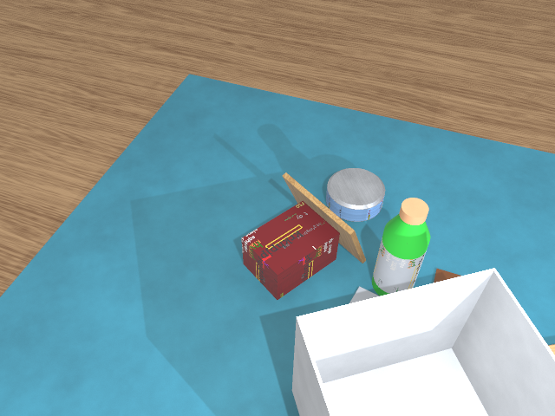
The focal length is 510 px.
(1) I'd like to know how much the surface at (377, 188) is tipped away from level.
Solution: About 1°
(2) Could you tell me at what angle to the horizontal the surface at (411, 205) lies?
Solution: About 0°
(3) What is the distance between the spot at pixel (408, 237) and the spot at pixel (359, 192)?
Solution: About 177 millimeters
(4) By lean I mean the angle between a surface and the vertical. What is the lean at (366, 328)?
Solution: About 0°
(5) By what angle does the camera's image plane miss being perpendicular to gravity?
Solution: About 42°
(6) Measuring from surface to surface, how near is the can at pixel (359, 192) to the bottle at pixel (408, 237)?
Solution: About 81 millimeters
